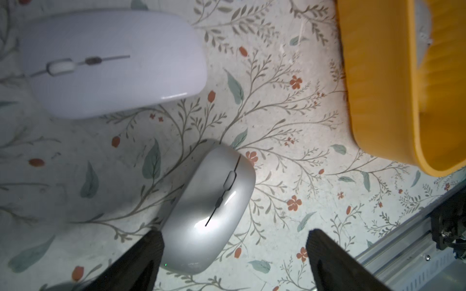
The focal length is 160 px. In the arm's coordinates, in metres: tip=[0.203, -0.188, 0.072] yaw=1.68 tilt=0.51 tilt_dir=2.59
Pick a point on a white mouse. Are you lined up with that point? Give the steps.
White mouse: pixel (104, 62)
Going straight down, the gripper lands at: (217, 208)
Error right in the image ≈ -0.070 m
Error up in the image ≈ 0.097 m
Image right, in the arm's axes = (cos(yaw), sin(yaw)) = (cos(1.68), sin(1.68)) = (-0.109, 0.994)
Image up, in the arm's axes = (-sin(yaw), cos(yaw)) = (-0.994, -0.109)
Move = error right * image right + error up * image up = -0.070 * (-0.109, 0.994) + 0.097 * (-0.994, -0.109) = (-0.089, -0.080) m
Goal = tip + move = (0.203, -0.188) + (-0.089, -0.080) = (0.114, -0.268) m
Length of the move = sqrt((-0.089)^2 + (-0.080)^2) = 0.120 m
Lined up (within 0.02 m)? 0.120 >= 0.02, so no
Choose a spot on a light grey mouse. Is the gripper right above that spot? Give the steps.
Light grey mouse: pixel (198, 227)
Going straight down, the gripper lands at: (217, 208)
Error right in the image ≈ -0.015 m
Error up in the image ≈ -0.012 m
Image right, in the arm's axes = (cos(yaw), sin(yaw)) = (cos(1.68), sin(1.68)) = (-0.109, 0.994)
Image up, in the arm's axes = (-sin(yaw), cos(yaw)) = (-0.994, -0.109)
Move = error right * image right + error up * image up = -0.015 * (-0.109, 0.994) + (-0.012) * (-0.994, -0.109) = (0.014, -0.014) m
Goal = tip + move = (0.203, -0.188) + (0.014, -0.014) = (0.217, -0.202) m
Length of the move = sqrt(0.014^2 + (-0.014)^2) = 0.01980 m
Lined up (within 0.02 m)? 0.01980 < 0.02, so yes
